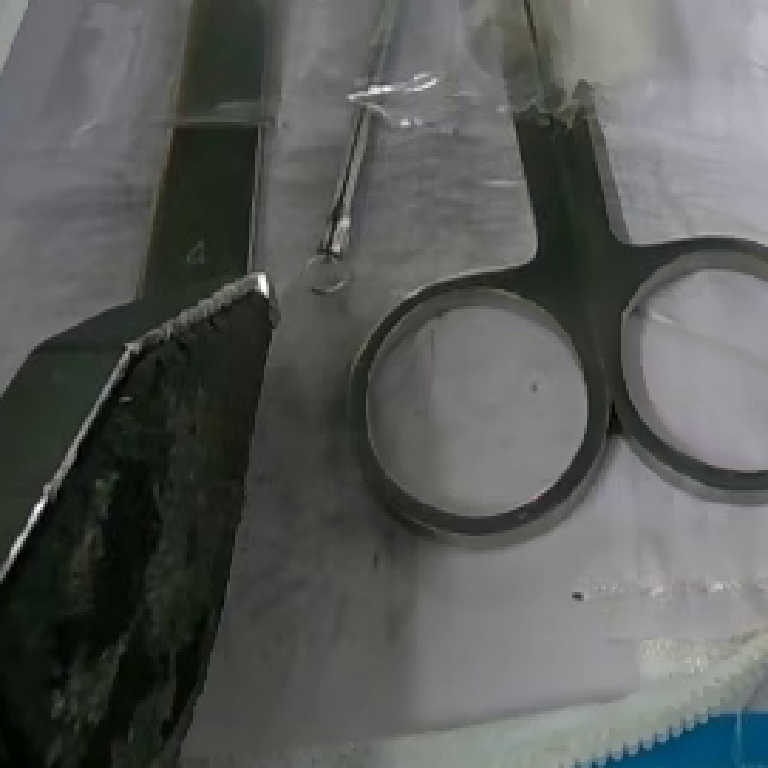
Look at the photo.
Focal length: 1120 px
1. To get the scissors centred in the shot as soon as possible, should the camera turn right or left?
right
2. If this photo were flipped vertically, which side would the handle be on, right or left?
right
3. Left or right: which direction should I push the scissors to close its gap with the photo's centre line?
left
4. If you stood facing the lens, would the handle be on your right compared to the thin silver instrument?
no
